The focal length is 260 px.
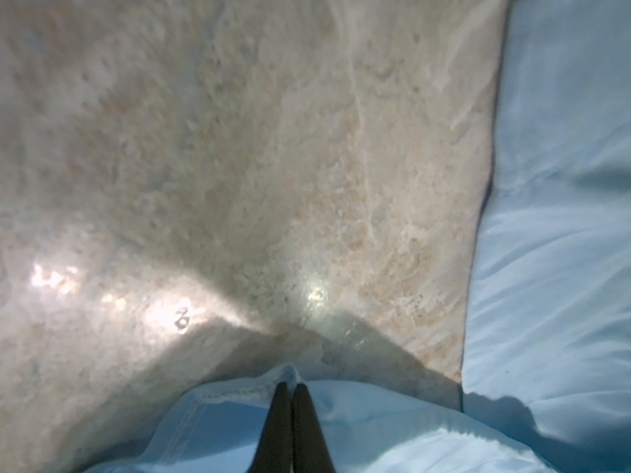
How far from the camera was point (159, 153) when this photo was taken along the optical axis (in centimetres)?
5.8

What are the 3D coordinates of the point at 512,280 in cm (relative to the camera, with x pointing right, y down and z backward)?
(10.1, 2.2, -14.9)

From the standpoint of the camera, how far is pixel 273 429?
0.069 meters

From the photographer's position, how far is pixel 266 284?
88 mm

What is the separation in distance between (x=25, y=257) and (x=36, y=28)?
0.149ft

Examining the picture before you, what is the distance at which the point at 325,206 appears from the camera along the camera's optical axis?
83mm

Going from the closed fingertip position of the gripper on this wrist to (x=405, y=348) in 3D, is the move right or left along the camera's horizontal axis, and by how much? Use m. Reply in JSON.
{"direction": "right", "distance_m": 0.057}

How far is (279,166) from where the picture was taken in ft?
0.233

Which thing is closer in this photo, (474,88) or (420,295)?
(474,88)

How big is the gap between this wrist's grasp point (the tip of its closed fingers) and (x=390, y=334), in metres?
0.061

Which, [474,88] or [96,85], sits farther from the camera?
[474,88]

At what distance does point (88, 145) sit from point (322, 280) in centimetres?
7.5

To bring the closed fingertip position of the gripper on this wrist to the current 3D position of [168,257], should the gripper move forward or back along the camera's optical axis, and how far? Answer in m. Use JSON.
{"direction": "back", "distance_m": 0.023}

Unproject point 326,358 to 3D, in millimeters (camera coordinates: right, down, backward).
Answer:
(4, 52, -121)

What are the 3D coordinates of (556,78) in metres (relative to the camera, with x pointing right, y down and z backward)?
(0.076, -0.047, -0.094)

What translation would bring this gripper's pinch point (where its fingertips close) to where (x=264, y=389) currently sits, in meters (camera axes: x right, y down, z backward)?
(-0.008, -0.001, -0.001)

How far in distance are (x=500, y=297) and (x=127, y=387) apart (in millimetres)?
177

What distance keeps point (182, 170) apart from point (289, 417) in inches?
2.72

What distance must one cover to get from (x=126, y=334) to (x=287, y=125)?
0.074 m

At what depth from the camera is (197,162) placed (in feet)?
0.204

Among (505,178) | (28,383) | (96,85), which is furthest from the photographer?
(505,178)

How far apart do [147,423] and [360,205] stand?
0.111m

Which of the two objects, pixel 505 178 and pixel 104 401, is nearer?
pixel 104 401

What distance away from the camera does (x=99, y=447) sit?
0.300ft

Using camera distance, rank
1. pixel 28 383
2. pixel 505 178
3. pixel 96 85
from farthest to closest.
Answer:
pixel 505 178 > pixel 28 383 > pixel 96 85

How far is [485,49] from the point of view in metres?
0.081

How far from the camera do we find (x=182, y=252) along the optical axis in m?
0.071
